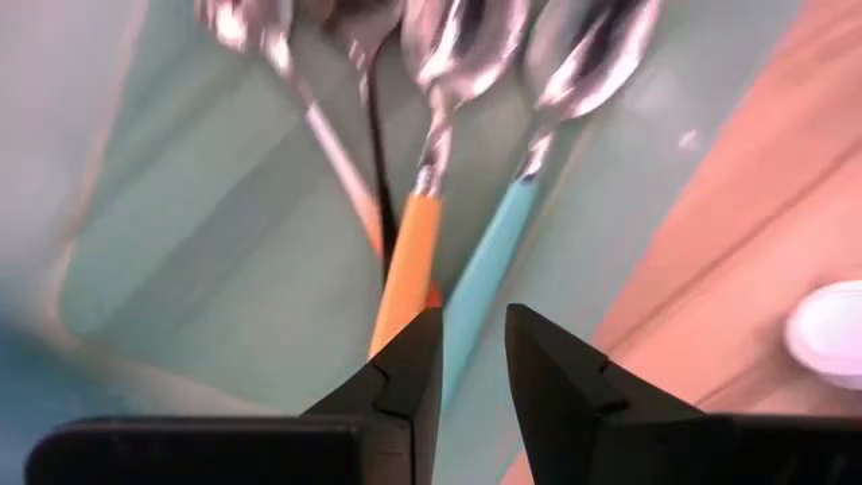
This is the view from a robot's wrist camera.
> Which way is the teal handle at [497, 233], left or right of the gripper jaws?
Right
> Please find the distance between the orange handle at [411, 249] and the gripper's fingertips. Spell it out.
Six centimetres
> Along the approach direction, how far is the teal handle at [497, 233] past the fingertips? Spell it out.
Seven centimetres
